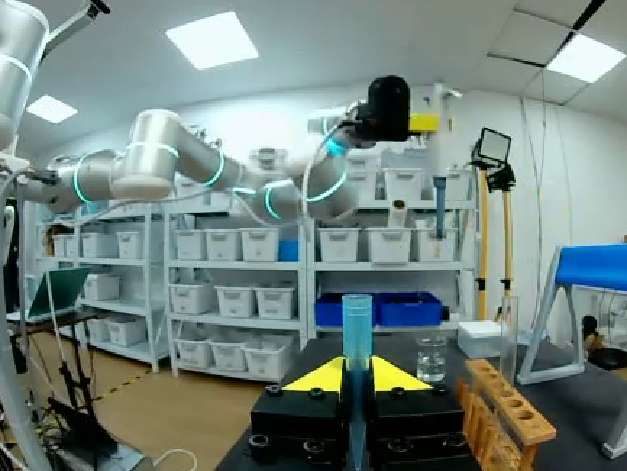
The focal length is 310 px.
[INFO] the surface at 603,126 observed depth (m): 2.10
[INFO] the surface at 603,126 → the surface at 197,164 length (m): 3.91
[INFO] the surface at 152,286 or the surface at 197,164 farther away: surface at 152,286
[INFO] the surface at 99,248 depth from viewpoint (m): 2.52
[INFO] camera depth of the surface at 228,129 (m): 2.87
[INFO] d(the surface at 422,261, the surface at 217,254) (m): 1.48
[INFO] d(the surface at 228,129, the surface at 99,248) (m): 1.77
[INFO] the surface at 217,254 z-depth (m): 2.24
